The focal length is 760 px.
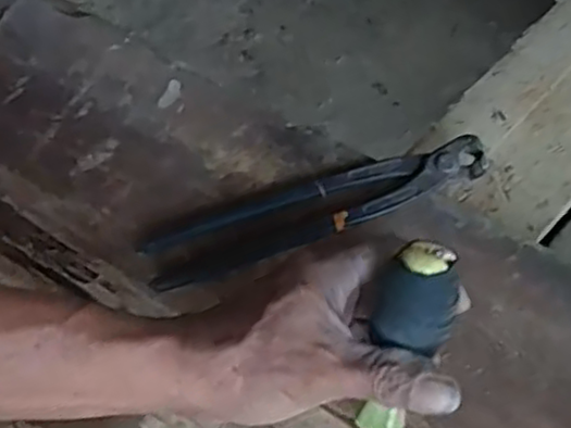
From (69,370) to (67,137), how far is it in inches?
8.80

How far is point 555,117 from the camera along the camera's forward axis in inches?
20.92

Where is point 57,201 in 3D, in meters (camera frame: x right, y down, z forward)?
(-0.149, -0.008, 0.498)

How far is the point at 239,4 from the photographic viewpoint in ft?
5.599

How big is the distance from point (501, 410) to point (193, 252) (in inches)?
7.94

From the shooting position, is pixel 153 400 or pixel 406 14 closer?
pixel 153 400

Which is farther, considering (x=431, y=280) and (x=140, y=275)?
(x=140, y=275)

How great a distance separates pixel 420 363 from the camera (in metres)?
0.348

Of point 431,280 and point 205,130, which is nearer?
point 431,280

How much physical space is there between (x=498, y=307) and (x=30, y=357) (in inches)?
10.23

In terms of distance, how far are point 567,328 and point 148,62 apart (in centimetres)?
33.0

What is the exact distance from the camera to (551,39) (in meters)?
0.557

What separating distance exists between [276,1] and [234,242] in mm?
1333

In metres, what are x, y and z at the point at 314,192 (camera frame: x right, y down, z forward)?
(0.019, -0.013, 0.477)

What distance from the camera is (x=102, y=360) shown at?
13.31 inches

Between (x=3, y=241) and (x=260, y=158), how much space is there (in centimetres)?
17.4

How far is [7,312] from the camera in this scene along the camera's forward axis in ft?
1.104

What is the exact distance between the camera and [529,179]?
51.0 cm

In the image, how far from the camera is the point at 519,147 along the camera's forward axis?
0.522m

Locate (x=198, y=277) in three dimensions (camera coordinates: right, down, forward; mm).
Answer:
(-52, 38, 458)

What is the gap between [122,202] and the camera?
49.1 centimetres

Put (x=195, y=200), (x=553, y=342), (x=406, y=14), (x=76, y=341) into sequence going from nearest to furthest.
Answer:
(x=76, y=341), (x=553, y=342), (x=195, y=200), (x=406, y=14)

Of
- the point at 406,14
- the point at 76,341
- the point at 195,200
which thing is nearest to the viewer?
the point at 76,341
